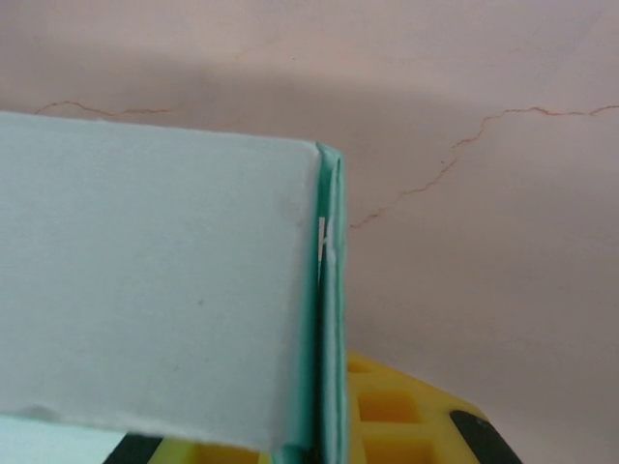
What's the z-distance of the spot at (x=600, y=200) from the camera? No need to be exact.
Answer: 17 centimeters.
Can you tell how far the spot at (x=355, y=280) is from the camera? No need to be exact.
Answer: 17 centimeters.
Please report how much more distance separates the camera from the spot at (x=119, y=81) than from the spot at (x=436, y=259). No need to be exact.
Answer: 4 centimeters.
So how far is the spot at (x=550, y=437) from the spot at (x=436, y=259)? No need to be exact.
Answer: 8 centimeters.
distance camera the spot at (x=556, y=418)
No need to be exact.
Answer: 15 centimeters.
